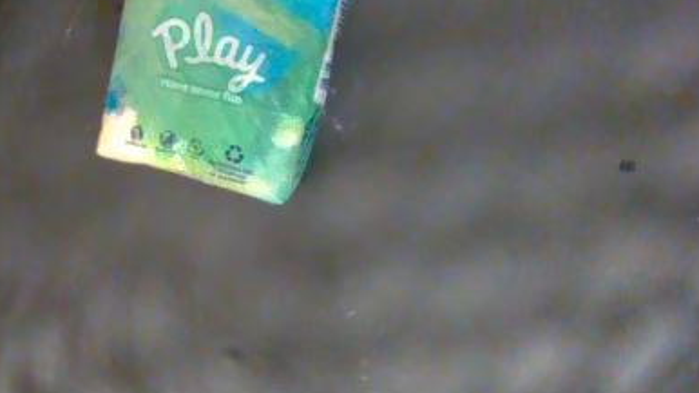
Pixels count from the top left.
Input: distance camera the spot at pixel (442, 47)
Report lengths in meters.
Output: 0.17
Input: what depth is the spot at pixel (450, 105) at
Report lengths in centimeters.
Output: 17
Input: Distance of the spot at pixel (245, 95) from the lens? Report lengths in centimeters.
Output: 14
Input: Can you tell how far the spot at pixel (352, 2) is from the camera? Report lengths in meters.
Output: 0.17
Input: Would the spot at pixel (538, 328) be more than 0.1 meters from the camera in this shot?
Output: Yes
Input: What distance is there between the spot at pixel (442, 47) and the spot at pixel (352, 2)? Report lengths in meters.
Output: 0.03
